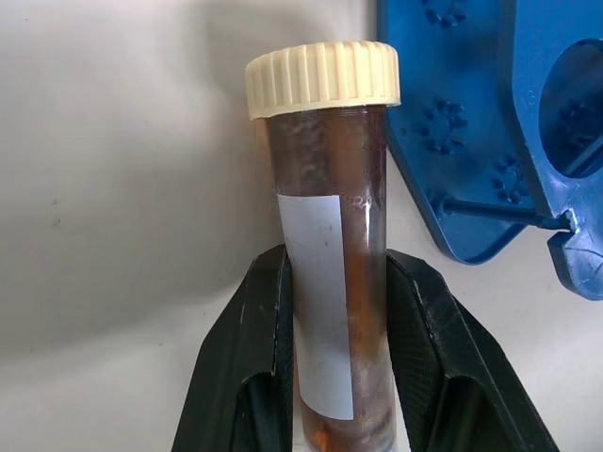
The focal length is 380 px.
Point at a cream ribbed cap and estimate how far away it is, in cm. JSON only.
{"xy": [321, 77], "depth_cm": 7.1}
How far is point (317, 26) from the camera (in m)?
0.10
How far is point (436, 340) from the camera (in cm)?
6.4
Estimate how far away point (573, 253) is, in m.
0.09
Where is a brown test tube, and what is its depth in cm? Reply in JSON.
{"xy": [331, 282], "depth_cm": 8.2}
